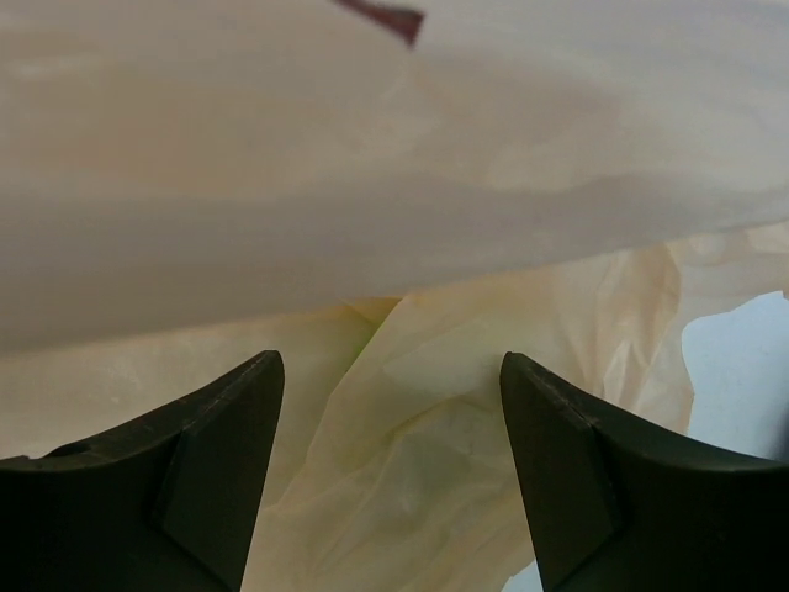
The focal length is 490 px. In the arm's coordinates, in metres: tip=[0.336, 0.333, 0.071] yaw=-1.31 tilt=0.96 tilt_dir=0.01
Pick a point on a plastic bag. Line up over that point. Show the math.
Plastic bag: at (237, 159)
Spot straight below the gripper: (377, 359)
Gap right in the picture ≈ -0.045 m
Gap up in the picture ≈ 0.078 m
Picture right, in the arm's axes = (cos(yaw), sin(yaw)) = (cos(-1.31), sin(-1.31)) = (0.258, -0.966)
Picture up, in the arm's axes = (-sin(yaw), cos(yaw)) = (0.966, 0.258)
Move = gap right * picture right + gap up * picture up = -0.045 * (0.258, -0.966) + 0.078 * (0.966, 0.258) = (0.064, 0.064) m
Target = tip + move = (0.336, 0.333) + (0.064, 0.064) = (0.400, 0.397) m
Length of the move = sqrt(0.064^2 + 0.064^2) = 0.091 m
Already lined up (within 0.02 m)? 0.091 >= 0.02, so no
